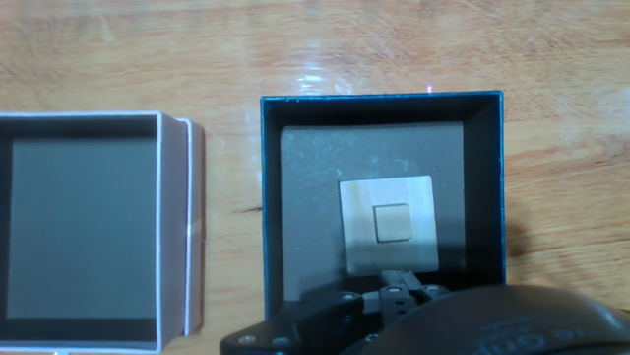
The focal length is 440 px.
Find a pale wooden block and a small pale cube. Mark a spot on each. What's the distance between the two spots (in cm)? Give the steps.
Pale wooden block: pixel (375, 197), depth ≈ 27.8 cm
Small pale cube: pixel (392, 215), depth ≈ 27.4 cm
Gap across the image ≈ 1.5 cm
Depth gap = 27.8 - 27.4 = 0.4 cm
Straight-line distance = √(gap across the image² + depth gap²) = √(1.5² + 0.4²) = 1.6 cm
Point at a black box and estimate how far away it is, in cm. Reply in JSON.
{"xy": [338, 138], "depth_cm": 34.1}
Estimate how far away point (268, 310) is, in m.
0.284
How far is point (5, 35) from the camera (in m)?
0.353
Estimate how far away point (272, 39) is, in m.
0.350
